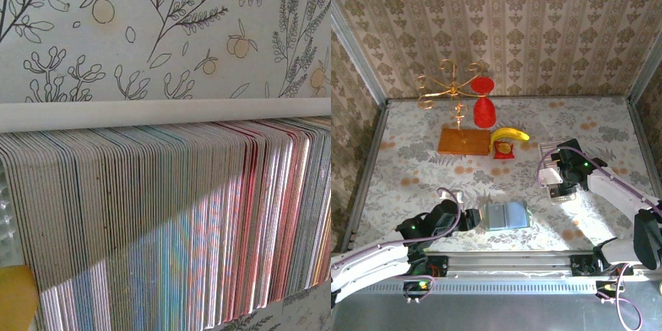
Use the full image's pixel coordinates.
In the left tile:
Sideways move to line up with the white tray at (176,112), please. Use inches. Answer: 0.3 inches to the left.
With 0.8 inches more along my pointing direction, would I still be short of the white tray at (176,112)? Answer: Yes.
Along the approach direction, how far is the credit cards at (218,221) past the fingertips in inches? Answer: 1.1 inches.
